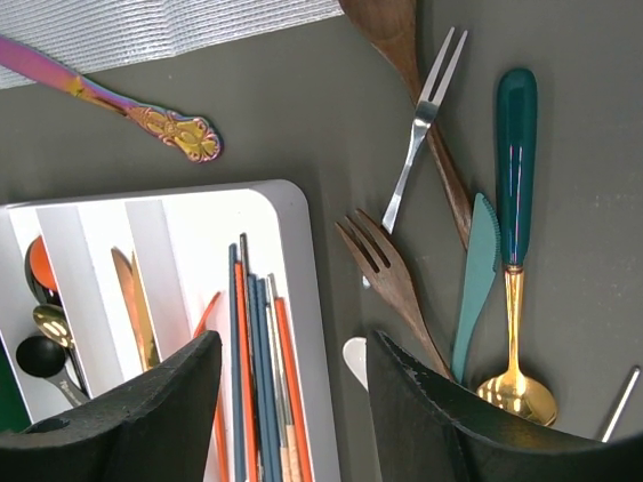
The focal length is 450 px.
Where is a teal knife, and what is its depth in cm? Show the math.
Position in the image: (475, 286)
Endpoints: (462, 286), (489, 290)
Size in pixels = √((489 - 462)² + (290 - 286)²) = 27 px
Physical size ≈ 1.3 cm
Depth = focal length · physical size / size in pixels = 450 · 1.3 / 27 = 21.7 cm
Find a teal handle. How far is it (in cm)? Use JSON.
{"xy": [515, 206], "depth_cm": 19.6}
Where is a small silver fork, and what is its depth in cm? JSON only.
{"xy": [424, 126], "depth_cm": 20.1}
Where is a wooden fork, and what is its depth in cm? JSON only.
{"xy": [390, 281], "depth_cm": 23.3}
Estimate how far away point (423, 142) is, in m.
0.207
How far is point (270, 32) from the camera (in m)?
0.225
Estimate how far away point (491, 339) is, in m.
0.229
